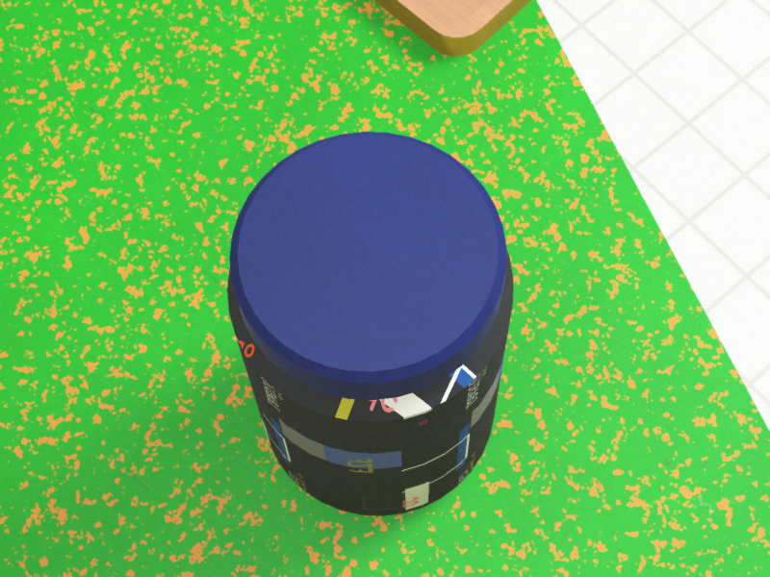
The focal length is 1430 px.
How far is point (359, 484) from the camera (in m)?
0.372
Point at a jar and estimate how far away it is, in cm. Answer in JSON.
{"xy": [372, 318], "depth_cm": 31.1}
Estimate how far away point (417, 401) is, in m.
0.322
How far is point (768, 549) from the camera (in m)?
0.402
